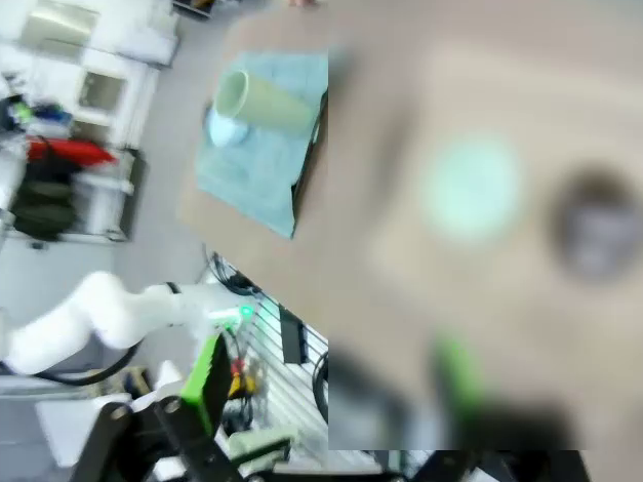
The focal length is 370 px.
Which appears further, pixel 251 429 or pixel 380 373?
pixel 251 429

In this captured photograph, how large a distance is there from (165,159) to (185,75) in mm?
824

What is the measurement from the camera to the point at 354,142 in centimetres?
57.7

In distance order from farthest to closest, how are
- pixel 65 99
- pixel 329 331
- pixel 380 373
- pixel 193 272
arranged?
pixel 65 99, pixel 193 272, pixel 329 331, pixel 380 373

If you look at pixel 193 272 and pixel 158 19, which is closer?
pixel 193 272

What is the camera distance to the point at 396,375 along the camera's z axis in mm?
491

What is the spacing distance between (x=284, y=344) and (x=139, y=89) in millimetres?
3895

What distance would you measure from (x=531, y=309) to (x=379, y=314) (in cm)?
21.7

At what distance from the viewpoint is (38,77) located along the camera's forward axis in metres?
2.768

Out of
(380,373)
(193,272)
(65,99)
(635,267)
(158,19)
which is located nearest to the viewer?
(635,267)

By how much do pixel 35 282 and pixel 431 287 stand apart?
4625mm

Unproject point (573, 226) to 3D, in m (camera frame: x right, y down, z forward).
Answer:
(0.279, -0.018, 0.346)

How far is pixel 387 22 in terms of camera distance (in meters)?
0.544

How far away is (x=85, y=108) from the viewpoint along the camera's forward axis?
3.265m

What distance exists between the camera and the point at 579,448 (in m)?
0.308

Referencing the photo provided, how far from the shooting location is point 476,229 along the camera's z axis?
0.424 m

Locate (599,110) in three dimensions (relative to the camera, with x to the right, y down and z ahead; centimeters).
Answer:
(31.2, -15.0, 31.8)

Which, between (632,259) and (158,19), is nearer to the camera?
(632,259)

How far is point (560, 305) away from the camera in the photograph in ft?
1.140

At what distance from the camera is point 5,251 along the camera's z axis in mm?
3098

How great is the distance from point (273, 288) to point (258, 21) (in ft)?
2.154

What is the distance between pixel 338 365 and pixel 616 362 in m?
0.530

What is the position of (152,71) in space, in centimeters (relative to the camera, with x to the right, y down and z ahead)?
(-190.0, -191.5, 359.2)
